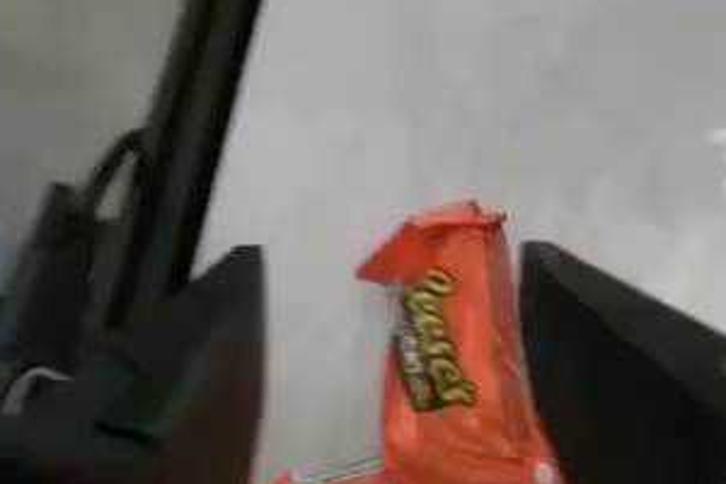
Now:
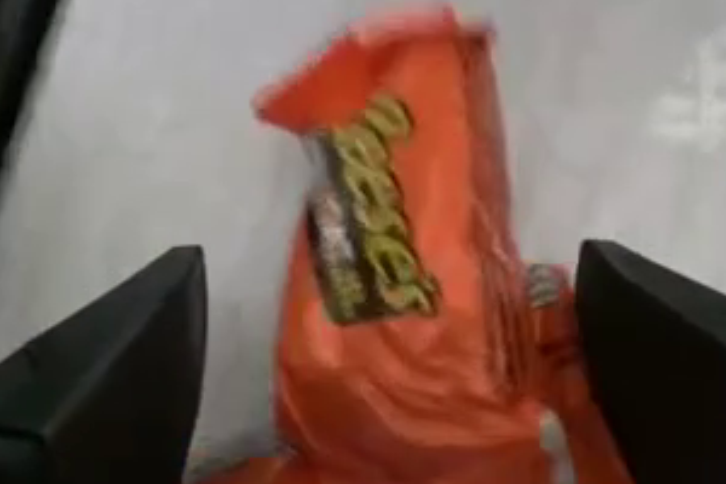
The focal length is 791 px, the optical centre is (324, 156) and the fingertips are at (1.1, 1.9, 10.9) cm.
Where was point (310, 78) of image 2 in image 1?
[389, 250]
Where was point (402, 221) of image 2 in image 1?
[451, 347]
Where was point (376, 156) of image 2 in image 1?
[432, 306]
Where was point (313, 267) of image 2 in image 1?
[399, 375]
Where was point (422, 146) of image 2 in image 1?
[461, 298]
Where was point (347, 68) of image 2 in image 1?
[412, 244]
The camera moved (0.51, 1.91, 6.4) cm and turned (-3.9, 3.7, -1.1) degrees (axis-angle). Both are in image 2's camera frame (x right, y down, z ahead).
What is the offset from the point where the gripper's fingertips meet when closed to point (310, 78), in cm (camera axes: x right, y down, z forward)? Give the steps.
Same point in image 1: (389, 250)
Lens distortion: small
With the camera's turn undone = (389, 250) rotated by (3.9, -3.7, 1.1) degrees = (336, 196)
Disparity in y = 196 − 78 = 118 px
Pixels from centre = 196 − 156 = 40 px
Depth = (focal length × move down − pixels from centre × move ahead) / disparity = (791 × 1.91 − 40 × 6.4) / 118 = (1510.81 − 256) / 118 = 1254.81 / 118 = 10.6 cm
Right of the camera = (x − centre x) × depth / focal length = (310 − 324) × 10.6 / 791 = -0.2 cm
Down from the camera = (y − centre y) × depth / focal length = (78 − 156) × 10.6 / 791 = -1.0 cm
From the fingertips = (right, down, depth) − fingertips = (-0.2, -1.0, 10.6) − (1.1, 1.9, 10.9) = (-1.3, -2.9, -0.3) cm
Would closing now pinch that exact spot? no
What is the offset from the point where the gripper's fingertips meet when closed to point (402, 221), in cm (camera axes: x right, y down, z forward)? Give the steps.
Same point in image 1: (451, 347)
Lens distortion: small
With the camera's turn undone = (451, 347) rotated by (3.9, -3.7, 1.1) degrees = (395, 291)
Disparity in y = 291 − 221 = 70 px
Pixels from centre = 291 − 156 = 135 px
Depth = (focal length × move down − pixels from centre × move ahead) / disparity = (791 × 1.91 − 135 × 6.4) / 70 = (1510.81 − 864) / 70 = 646.81 / 70 = 9.2 cm
Right of the camera = (x − centre x) × depth / focal length = (402 − 324) × 9.2 / 791 = 0.9 cm
Down from the camera = (y − centre y) × depth / focal length = (221 − 156) × 9.2 / 791 = 0.8 cm
From the fingertips = (right, down, depth) − fingertips = (0.9, 0.8, 9.2) − (1.1, 1.9, 10.9) = (-0.2, -1.1, -1.7) cm
Would closing now pinch that exact spot? maybe
